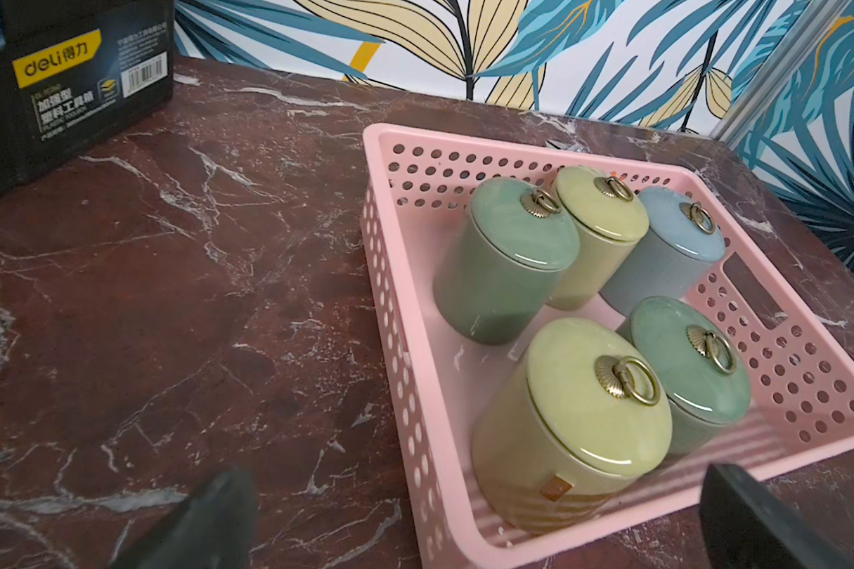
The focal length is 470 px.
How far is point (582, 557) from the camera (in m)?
0.27
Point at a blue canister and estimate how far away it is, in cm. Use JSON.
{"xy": [681, 246], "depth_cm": 36.9}
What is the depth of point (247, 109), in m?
0.42
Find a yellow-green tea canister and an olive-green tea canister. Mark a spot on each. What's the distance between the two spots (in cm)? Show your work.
Yellow-green tea canister: at (601, 203), depth: about 35.1 cm
Olive-green tea canister: at (512, 252), depth: about 28.9 cm
Gap in the image plane: about 7.7 cm
Depth gap = 35.1 - 28.9 = 6.2 cm
Total distance = sqrt(gap in the image plane^2 + depth gap^2) = sqrt(7.7^2 + 6.2^2) = 9.9 cm
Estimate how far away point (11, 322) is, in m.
0.24
